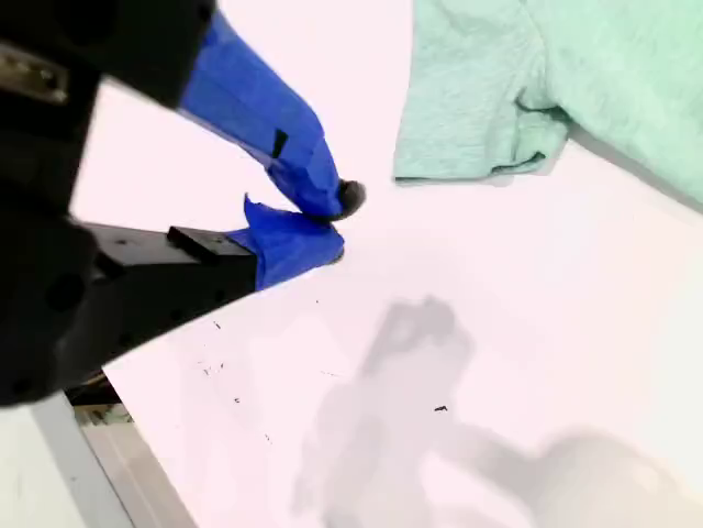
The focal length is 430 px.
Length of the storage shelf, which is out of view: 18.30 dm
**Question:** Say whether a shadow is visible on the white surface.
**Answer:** Yes, a shadow is visible on the white surface.

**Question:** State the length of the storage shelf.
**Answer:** The storage shelf is 18.30 dm long.

**Question:** Could you check which is nearer to the camera, the spot at pixel <685, 235> or the spot at pixel <406, 31>?
**Answer:** spot at pixel <685, 235>

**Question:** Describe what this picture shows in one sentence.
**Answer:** A dark robotic gripper with blue material on its fingertips is held over a white surface, near a light green piece of clothing.

**Question:** How far away does the point seen at <471, 132> sit from the point where this was shot in centimeters? Leave out the unit.
**Answer:** 15.3

**Question:** I want to know how far the spot at pixel <220, 179> is from the camera. I need it in centimeters. Leave out the unit.
**Answer:** 22.3

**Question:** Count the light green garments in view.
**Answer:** There is one light green garment.

